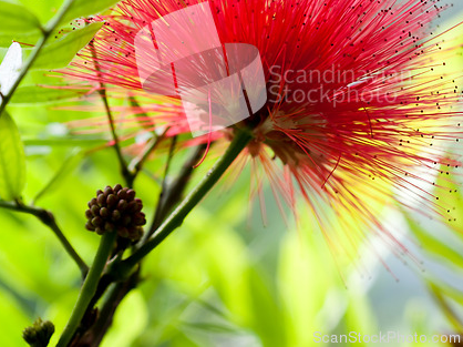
[request] Distance of the red powderpuff flower at (310, 58) relative to the thin twig at (186, 204), in mm? Reply in plain English.
[reply] Straight-line distance, the thin twig at (186, 204) to the red powderpuff flower at (310, 58): 36mm.
[request] Find the distance between the red powderpuff flower and the camera. In mm, please. Reply in plain English.
[reply] The red powderpuff flower has a depth from the camera of 161mm.
[request] the brown cone-shaped bud at (116, 213) how wide
In mm, please. Reply in plain English.
[reply] The estimated width of the brown cone-shaped bud at (116, 213) is 10mm.
[request] What is the distance between the camera and the brown cone-shaped bud at (116, 213), in mm? Reply in plain English.
[reply] Relative to the camera, the brown cone-shaped bud at (116, 213) sits at a depth of 151mm.
